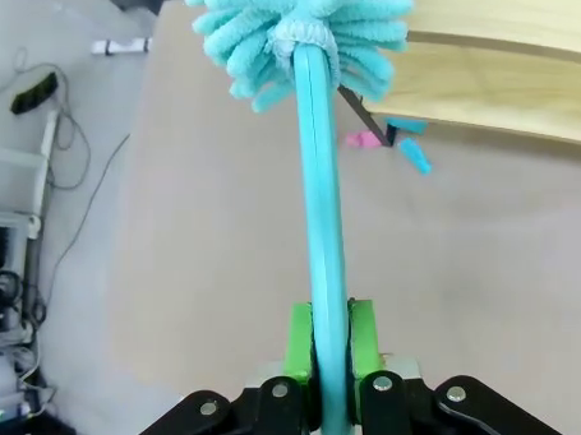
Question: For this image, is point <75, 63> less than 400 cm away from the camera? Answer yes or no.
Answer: Yes

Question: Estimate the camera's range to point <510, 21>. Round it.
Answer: 0.20 m or so.

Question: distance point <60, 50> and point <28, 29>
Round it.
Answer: roughly 0.40 m

